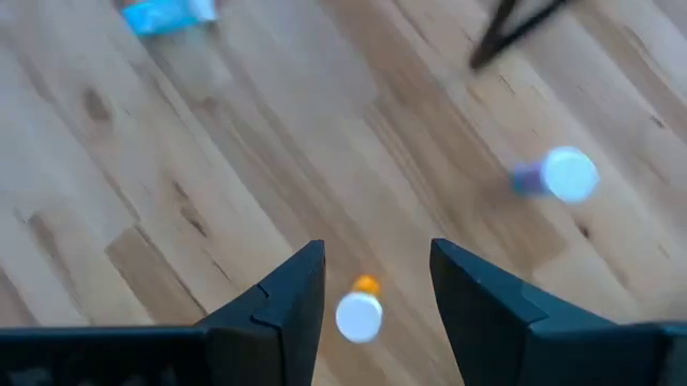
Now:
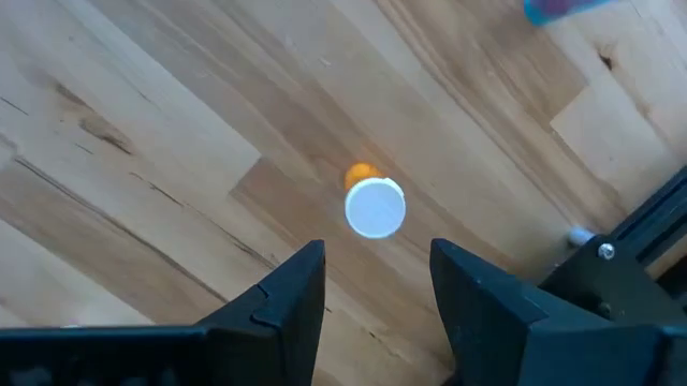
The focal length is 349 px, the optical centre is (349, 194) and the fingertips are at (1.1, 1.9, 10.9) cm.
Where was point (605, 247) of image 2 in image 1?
out of view
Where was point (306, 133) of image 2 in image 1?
[329, 245]
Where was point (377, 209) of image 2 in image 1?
[359, 320]
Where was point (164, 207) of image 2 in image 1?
[218, 279]
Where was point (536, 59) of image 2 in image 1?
[521, 219]
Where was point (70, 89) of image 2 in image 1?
[181, 187]
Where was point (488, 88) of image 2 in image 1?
[477, 233]
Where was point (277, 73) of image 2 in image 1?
[316, 197]
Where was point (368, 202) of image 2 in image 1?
[353, 312]
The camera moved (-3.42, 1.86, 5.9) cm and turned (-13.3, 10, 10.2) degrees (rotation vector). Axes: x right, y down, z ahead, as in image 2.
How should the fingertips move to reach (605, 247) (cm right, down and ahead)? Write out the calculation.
Same point in image 1: out of view, so can't triangulate
Depth ≈ 19.9 cm
Right of the camera ≈ 14.8 cm
Down from the camera ≈ 3.1 cm
Offset = (right, down, depth) − fingertips = (14.8, 3.1, 19.9) − (1.1, 1.9, 10.9) = (13.7, 1.2, 9.0) cm
Would the fingertips close on that exact spot? no
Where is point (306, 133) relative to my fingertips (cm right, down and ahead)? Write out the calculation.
Same point in image 1: (329, 245)
Lens distortion: small
Without the rotation = (329, 245) rotated by (13.3, -10, -10.2) degrees = (269, 172)
Parallax in y = 172 − 133 = 39 px
Pixels from centre = 172 − 194 = -22 px
Depth = (focal length × move down − pixels from centre × move ahead) ÷ parallax = (349 × 1.86 − (-22) × 5.9) ÷ 39 = (649.14 − (-129.8)) ÷ 39 = 778.94 ÷ 39 = 20.0 cm
Right of the camera = (x − centre x) × depth ÷ focal length = (306 − 349) × 20.0 ÷ 349 = -2.5 cm
Down from the camera = (y − centre y) × depth ÷ focal length = (133 − 194) × 20.0 ÷ 349 = -3.5 cm
Offset = (right, down, depth) − fingertips = (-2.5, -3.5, 20.0) − (1.1, 1.9, 10.9) = (-3.6, -5.4, 9.1) cm
Would the fingertips close on that exact spot? no
